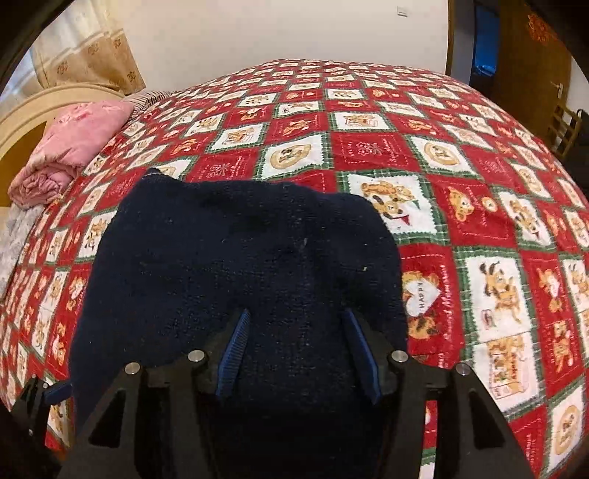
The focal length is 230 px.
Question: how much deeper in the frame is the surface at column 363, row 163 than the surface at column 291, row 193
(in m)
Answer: Around 0.090 m.

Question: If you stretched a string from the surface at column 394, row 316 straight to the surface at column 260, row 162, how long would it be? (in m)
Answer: Around 0.229 m.

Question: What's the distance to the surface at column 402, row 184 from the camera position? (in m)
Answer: Around 0.191 m.

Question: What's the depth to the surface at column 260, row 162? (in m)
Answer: Around 0.256 m.

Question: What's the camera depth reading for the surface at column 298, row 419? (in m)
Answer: Around 0.075 m.

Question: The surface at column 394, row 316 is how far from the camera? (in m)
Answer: Around 0.099 m.

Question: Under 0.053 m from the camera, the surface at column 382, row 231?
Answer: No.

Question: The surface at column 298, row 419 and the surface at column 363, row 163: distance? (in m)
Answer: Around 0.225 m.

